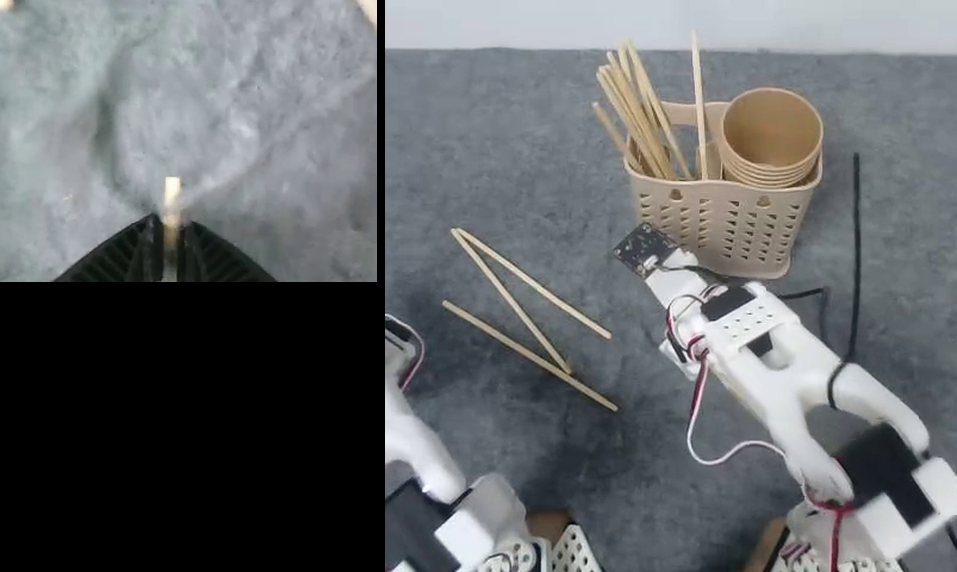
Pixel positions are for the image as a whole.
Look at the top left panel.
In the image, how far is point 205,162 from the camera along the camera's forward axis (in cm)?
12.4

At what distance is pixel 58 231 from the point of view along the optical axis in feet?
0.41

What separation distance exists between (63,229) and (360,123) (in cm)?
9.0

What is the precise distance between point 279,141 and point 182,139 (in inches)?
1.09

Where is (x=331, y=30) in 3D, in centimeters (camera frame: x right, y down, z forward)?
(3.9, -3.0, 11.9)

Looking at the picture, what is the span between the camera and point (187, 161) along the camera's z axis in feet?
0.41

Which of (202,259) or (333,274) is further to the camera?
(333,274)

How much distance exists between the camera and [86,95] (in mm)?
119

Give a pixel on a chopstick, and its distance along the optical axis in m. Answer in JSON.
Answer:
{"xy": [171, 190], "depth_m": 0.125}

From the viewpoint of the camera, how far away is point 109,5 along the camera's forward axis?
11.5 cm

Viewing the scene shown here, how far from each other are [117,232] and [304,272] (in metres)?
0.06

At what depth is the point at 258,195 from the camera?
126mm

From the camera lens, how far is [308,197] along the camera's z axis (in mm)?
127

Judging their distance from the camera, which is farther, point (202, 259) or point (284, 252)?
point (284, 252)

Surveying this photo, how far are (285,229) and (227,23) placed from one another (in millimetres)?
62

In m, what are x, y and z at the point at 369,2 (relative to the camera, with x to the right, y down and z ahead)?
(0.047, -0.036, 0.113)

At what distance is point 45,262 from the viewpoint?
127mm
